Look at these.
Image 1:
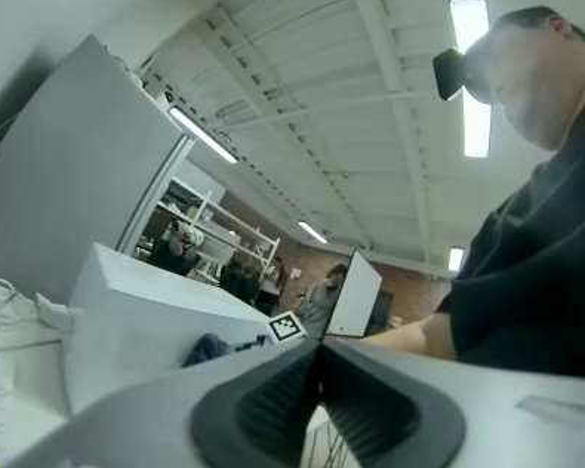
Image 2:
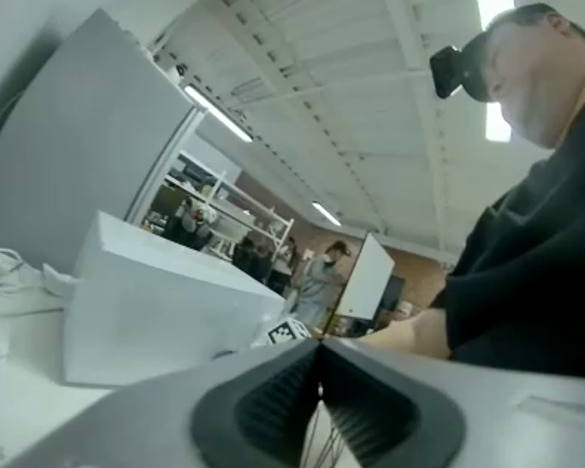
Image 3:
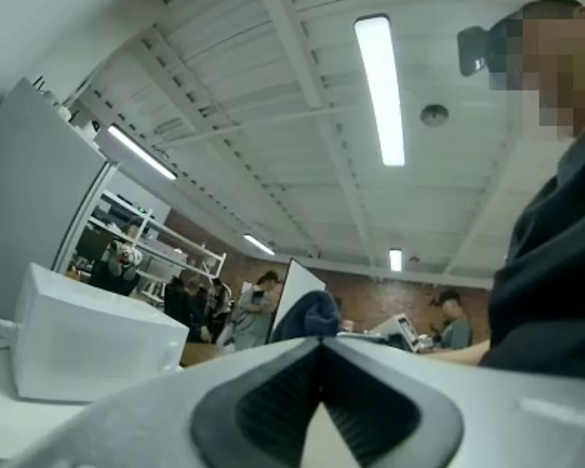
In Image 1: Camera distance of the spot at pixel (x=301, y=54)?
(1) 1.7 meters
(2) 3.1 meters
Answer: (1)
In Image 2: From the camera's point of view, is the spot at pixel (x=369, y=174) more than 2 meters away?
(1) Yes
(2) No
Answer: (1)
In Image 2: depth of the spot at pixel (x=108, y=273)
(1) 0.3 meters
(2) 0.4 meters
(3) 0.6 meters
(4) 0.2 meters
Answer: (1)
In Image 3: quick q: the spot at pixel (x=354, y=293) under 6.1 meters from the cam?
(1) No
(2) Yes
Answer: (2)
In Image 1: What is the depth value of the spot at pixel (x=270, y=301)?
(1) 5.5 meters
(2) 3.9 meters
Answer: (2)
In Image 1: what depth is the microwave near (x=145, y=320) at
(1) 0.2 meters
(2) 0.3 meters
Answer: (2)
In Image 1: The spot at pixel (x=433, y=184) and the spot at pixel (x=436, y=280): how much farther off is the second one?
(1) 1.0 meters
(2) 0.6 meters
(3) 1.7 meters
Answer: (3)
